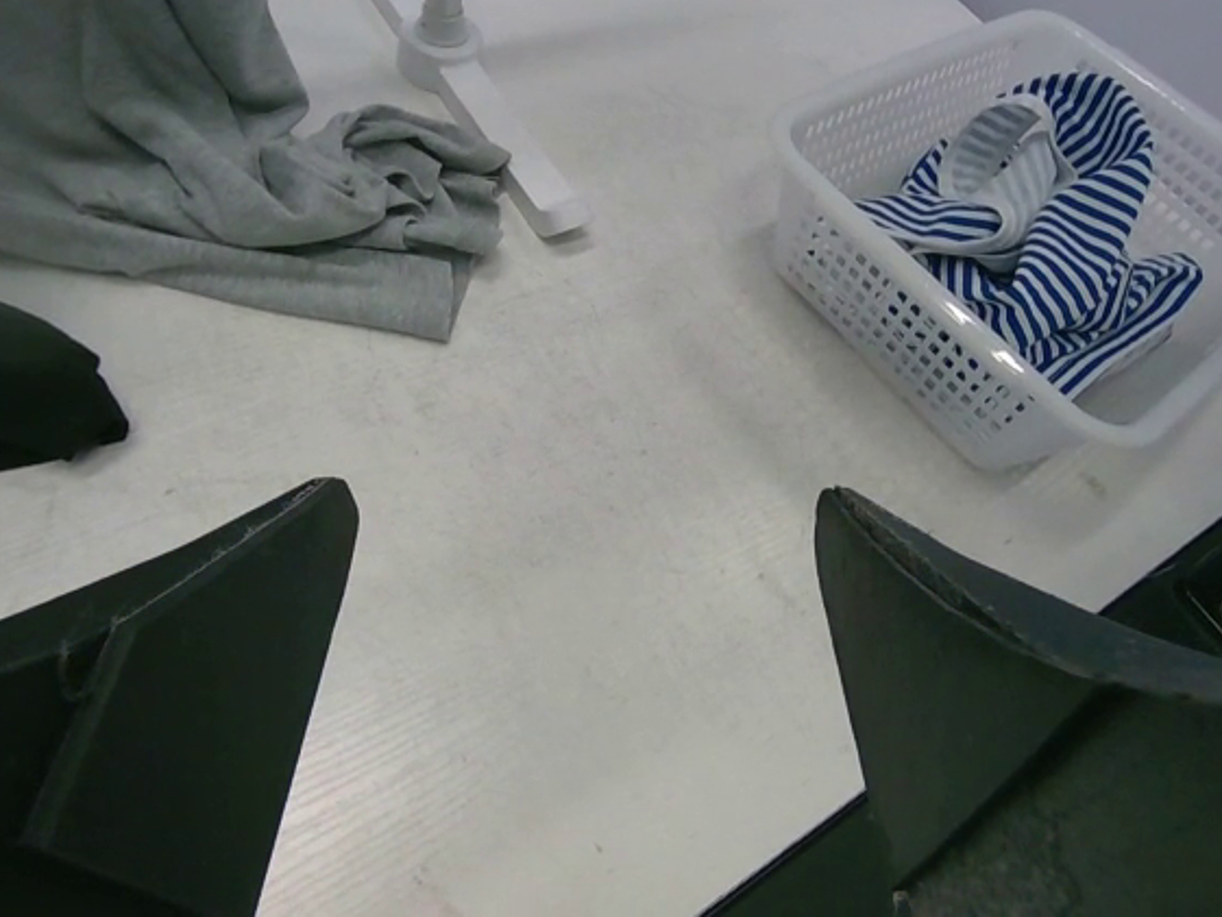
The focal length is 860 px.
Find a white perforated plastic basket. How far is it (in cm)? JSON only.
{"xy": [1220, 208], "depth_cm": 60.6}
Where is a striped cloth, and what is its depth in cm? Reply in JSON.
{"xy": [1018, 210], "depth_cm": 48.7}
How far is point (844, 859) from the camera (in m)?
0.371
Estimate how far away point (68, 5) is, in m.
0.420
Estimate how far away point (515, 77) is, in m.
0.616
